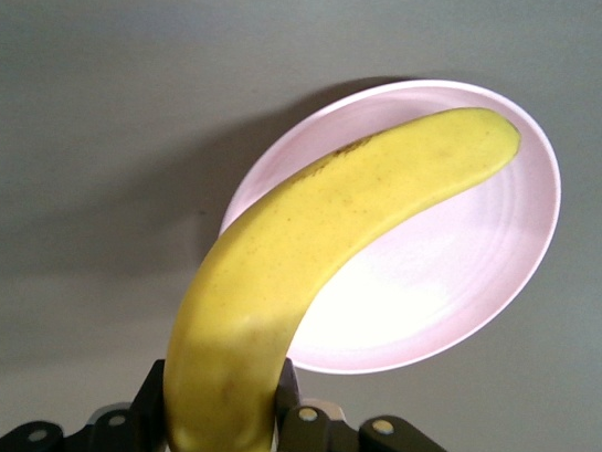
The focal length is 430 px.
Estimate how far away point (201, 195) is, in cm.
23.4
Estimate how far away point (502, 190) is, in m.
0.244
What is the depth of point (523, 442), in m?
0.403
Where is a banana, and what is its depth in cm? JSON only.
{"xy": [260, 277], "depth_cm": 12.6}
